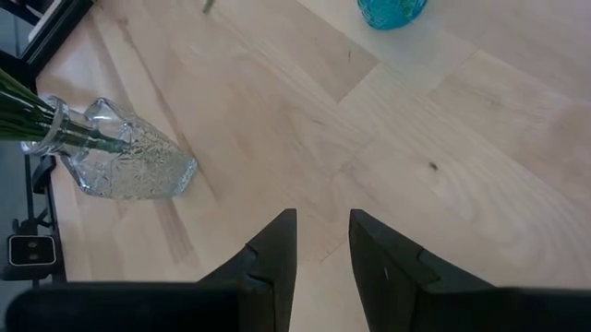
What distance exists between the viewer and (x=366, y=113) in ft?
0.775

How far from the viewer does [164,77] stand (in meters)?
0.382

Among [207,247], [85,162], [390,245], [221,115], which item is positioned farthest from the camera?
[221,115]

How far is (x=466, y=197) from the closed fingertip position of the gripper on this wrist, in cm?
12.5

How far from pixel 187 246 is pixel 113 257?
4.52 inches

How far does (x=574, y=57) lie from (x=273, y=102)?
218 mm

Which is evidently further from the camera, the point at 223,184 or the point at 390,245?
the point at 223,184

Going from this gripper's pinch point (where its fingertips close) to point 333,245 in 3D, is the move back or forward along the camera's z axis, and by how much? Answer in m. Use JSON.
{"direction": "forward", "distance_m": 0.109}

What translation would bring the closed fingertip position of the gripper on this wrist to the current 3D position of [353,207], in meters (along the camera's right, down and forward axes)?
(0.031, 0.010, 0.111)

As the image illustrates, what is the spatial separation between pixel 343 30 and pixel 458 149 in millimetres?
149

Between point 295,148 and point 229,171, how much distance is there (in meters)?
0.073

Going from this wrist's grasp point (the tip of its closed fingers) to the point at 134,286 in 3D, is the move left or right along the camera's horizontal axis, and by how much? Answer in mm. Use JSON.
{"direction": "left", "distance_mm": 29}

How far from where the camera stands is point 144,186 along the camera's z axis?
0.265 m

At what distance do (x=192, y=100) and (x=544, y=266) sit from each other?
1.115 ft

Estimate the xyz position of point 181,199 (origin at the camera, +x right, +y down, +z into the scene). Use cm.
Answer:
(-11.8, 3.2, 30.6)

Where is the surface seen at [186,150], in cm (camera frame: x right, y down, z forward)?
(-12.0, -1.9, 32.4)

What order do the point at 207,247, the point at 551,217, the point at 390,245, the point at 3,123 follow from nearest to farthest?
1. the point at 390,245
2. the point at 551,217
3. the point at 3,123
4. the point at 207,247

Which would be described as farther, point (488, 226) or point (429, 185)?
point (429, 185)

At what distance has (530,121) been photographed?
7.18 inches

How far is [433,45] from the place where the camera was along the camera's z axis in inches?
8.88

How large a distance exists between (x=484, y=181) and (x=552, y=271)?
58 mm

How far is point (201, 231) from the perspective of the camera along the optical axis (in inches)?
11.06

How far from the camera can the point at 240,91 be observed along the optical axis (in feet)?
1.015

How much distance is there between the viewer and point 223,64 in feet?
1.100

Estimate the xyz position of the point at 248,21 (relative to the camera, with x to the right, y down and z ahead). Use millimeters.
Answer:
(-54, -166, 336)

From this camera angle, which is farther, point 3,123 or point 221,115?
point 221,115

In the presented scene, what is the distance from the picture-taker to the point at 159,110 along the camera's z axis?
36.9 centimetres
